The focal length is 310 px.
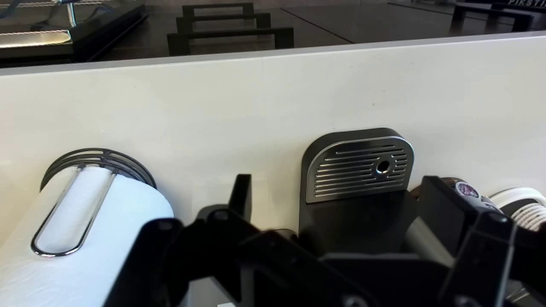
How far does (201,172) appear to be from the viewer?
518 millimetres

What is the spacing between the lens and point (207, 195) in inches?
21.30

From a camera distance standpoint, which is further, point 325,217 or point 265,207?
point 265,207

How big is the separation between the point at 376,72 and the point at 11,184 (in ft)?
1.90

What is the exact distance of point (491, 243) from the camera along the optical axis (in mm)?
94

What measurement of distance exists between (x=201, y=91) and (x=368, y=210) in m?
0.34

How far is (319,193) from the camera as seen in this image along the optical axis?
0.55 metres

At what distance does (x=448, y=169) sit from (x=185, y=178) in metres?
0.52

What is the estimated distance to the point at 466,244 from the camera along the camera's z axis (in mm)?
94

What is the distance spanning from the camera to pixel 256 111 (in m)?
0.49

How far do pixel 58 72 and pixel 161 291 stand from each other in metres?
0.43

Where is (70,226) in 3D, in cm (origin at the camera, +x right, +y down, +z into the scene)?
(-22.3, 7.8, 34.1)

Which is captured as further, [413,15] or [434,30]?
[413,15]

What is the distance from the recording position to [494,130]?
0.62 m

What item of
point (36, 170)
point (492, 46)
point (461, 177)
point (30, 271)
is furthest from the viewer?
point (461, 177)

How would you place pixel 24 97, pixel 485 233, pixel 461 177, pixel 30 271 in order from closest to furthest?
pixel 485 233, pixel 30 271, pixel 24 97, pixel 461 177

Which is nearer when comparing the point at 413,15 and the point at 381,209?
the point at 381,209

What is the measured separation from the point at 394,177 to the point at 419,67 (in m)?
0.20

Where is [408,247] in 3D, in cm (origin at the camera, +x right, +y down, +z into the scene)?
(17.1, 12.0, 40.5)

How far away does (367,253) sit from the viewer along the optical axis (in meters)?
0.46

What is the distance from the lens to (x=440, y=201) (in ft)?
0.46

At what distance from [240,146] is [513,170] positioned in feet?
2.02

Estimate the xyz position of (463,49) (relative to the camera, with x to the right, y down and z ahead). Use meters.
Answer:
(0.314, -0.176, 0.524)
